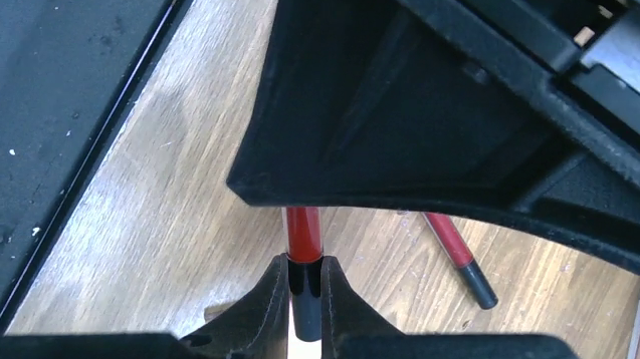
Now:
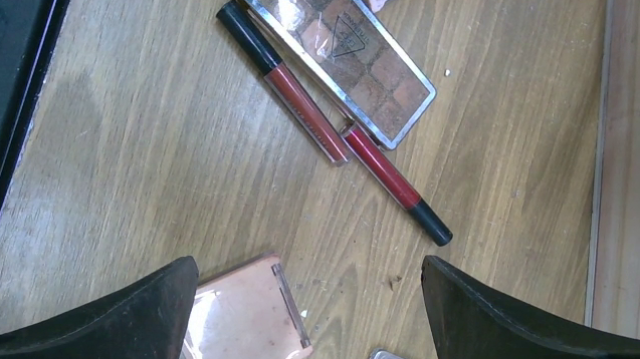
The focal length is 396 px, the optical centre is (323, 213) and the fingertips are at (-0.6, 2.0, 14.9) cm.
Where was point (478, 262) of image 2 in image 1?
[517, 330]
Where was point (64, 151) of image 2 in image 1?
[147, 158]
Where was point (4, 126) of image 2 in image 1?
[97, 125]
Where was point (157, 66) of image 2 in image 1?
[247, 91]
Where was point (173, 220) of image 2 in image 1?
[232, 240]
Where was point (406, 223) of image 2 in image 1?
[453, 280]
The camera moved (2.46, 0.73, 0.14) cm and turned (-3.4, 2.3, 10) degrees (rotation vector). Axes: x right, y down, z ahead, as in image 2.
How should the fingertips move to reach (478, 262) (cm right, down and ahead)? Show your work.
In image 1: (517, 330)
Lens distortion: small
Without the rotation = (517, 330) rotated by (3.4, -2.3, -10) degrees = (510, 270)
Parallax in x = 510 − 478 = 32 px
Pixels from centre = 510 − 323 = 187 px
Depth = (focal length × move right − pixels from centre × move ahead) ÷ parallax = (396 × 2.46 − 187 × 0.14) ÷ 32 = (974.16 − 26.18) ÷ 32 = 947.98 ÷ 32 = 29.6 cm
Right of the camera = (x − centre x) × depth ÷ focal length = (478 − 323) × 29.6 ÷ 396 = 11.6 cm
Down from the camera = (y − centre y) × depth ÷ focal length = (262 − 213) × 29.6 ÷ 396 = 3.7 cm
Offset = (right, down, depth) − fingertips = (11.6, 3.7, 29.6) − (-0.6, 2.0, 14.9) = (12.2, 1.7, 14.7) cm
Is that point where the fingertips would close? no
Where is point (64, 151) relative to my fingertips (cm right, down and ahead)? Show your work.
In image 1: (147, 158)
Lens distortion: small
Without the rotation = (147, 158) rotated by (3.4, -2.3, -10) degrees = (117, 166)
Parallax in x = 117 − 64 = 53 px
Pixels from centre = 117 − 323 = -206 px
Depth = (focal length × move right − pixels from centre × move ahead) ÷ parallax = (396 × 2.46 − (-206) × 0.14) ÷ 53 = (974.16 − (-28.84)) ÷ 53 = 1003 ÷ 53 = 18.9 cm
Right of the camera = (x − centre x) × depth ÷ focal length = (64 − 323) × 18.9 ÷ 396 = -12.4 cm
Down from the camera = (y − centre y) × depth ÷ focal length = (151 − 213) × 18.9 ÷ 396 = -3.0 cm
Offset = (right, down, depth) − fingertips = (-12.4, -3.0, 18.9) − (-0.6, 2.0, 14.9) = (-11.8, -5.0, 4.0) cm
Is that point where the fingertips would close? no
